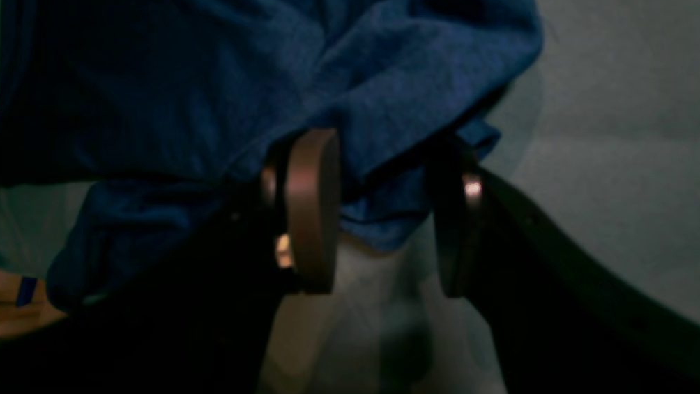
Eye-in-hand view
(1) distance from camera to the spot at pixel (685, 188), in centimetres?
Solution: Close to 11.0 centimetres.
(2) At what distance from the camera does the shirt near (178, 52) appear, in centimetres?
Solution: Approximately 23.5 centimetres.
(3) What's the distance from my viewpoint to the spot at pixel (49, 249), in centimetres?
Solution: Depth: 40.9 centimetres.
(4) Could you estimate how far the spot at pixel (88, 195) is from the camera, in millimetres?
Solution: It's 318 millimetres away.
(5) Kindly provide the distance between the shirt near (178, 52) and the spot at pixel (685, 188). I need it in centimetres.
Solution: That's roughly 25.6 centimetres.
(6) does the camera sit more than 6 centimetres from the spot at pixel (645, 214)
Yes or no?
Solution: Yes.
